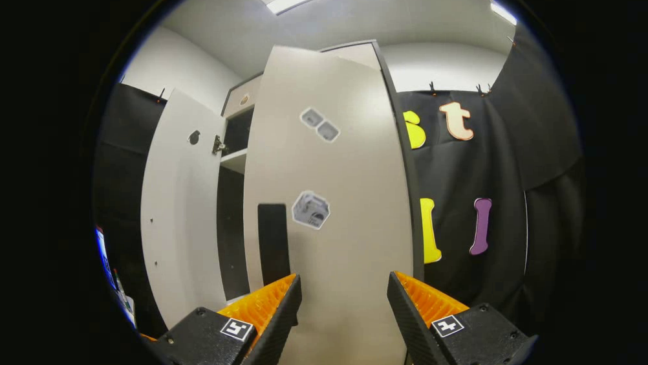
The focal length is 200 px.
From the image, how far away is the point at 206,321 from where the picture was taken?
55mm

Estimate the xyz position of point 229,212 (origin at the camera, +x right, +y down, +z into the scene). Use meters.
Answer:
(-0.290, 0.094, 0.542)

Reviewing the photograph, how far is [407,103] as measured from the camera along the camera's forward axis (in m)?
0.822

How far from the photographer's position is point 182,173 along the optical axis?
394 millimetres

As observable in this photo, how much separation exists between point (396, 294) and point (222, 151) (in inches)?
23.41

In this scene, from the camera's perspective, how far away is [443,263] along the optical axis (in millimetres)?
631

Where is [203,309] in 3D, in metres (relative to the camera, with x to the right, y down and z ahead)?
(-0.068, 0.072, 0.065)

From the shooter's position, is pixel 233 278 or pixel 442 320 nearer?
pixel 442 320

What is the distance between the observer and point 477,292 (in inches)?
20.77

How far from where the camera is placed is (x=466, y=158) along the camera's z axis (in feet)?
2.224

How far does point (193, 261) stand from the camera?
14.48 inches

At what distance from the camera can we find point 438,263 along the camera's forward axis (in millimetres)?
644

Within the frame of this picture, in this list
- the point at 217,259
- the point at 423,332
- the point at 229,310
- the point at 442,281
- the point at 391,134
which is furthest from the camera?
the point at 442,281

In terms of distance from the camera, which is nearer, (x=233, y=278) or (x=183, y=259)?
(x=183, y=259)

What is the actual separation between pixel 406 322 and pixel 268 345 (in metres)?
0.080

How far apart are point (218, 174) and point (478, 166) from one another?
997 mm

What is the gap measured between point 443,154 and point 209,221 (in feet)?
2.971

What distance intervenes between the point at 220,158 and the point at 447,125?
3.036 feet

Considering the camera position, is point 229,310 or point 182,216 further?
point 182,216

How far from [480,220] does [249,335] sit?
88.9cm

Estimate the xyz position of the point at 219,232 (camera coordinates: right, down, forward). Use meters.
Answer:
(-0.305, 0.148, 0.486)

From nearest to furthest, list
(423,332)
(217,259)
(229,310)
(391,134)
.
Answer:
1. (423,332)
2. (229,310)
3. (391,134)
4. (217,259)

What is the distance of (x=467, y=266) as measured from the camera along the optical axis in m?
0.582
